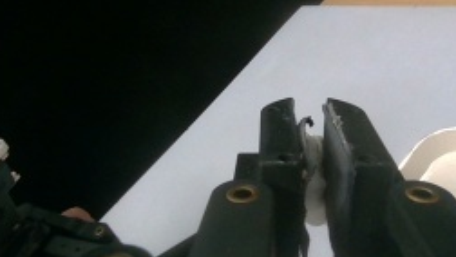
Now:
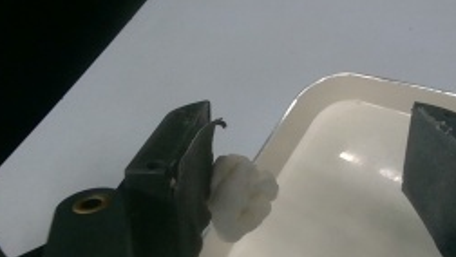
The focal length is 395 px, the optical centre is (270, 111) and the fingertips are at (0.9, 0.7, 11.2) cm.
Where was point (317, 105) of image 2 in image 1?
[434, 153]
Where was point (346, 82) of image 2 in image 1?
out of view
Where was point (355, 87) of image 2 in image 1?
out of view
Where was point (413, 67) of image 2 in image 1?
out of view
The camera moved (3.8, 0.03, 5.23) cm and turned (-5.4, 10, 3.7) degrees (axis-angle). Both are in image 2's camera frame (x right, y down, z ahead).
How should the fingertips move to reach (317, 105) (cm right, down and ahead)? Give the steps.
Match in image 1: (434, 153)
Lens distortion: small
With the camera's turn undone = (434, 153) rotated by (5.4, -10, -3.7) degrees = (358, 106)
Disparity in x = 358 - 317 = 41 px
Pixels from centre = 358 - 270 = 88 px
Depth = (focal length · move right - pixels from centre · move ahead) / disparity = (395 · 3.8 - 88 · 5.23) / 41 = (1501 - 460.24) / 41 = 1040.76 / 41 = 25.4 cm
Right of the camera = (x - centre x) · depth / focal length = (317 - 270) · 25.4 / 395 = 3.0 cm
Down from the camera = (y - centre y) · depth / focal length = (105 - 111) · 25.4 / 395 = -0.4 cm
Offset = (right, down, depth) - fingertips = (3.0, -0.4, 25.4) - (0.9, 0.7, 11.2) = (2.1, -1.1, 14.2) cm
If I closed now, would that point be between the fingertips? no
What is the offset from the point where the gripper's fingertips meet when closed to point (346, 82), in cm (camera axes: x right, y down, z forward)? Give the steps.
Match in image 1: out of view, so can't triangulate
Depth by eye ≈ 23.5 cm
Right of the camera = (x - centre x) · depth / focal length = (346 - 270) · 23.5 / 395 = 4.5 cm
Down from the camera = (y - centre y) · depth / focal length = (82 - 111) · 23.5 / 395 = -1.7 cm
Offset = (right, down, depth) - fingertips = (4.5, -1.7, 23.5) - (0.9, 0.7, 11.2) = (3.6, -2.4, 12.3) cm
If I closed now, would that point be between the fingertips? no
